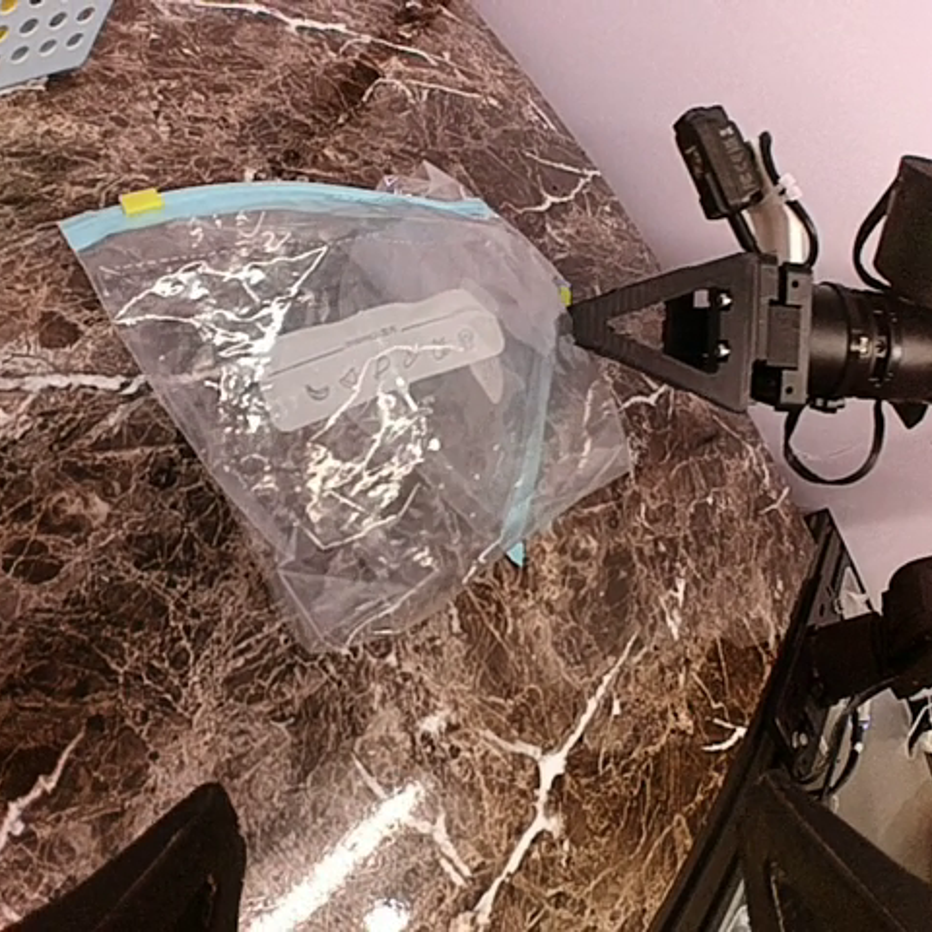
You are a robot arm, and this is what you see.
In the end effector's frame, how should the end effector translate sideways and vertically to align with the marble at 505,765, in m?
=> Right 0.008 meters and down 0.134 meters
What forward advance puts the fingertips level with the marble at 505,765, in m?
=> 0.127 meters
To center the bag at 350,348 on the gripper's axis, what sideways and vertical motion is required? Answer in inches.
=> Left 2.1 inches and up 1.1 inches
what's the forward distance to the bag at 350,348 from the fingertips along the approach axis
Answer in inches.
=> 7.3 inches
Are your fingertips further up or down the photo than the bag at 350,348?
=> Down
